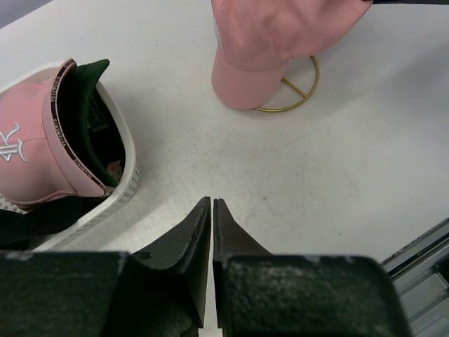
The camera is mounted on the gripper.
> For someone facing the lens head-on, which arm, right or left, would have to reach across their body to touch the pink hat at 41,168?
Left
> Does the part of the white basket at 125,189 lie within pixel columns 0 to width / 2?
Yes
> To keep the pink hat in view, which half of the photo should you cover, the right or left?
Right
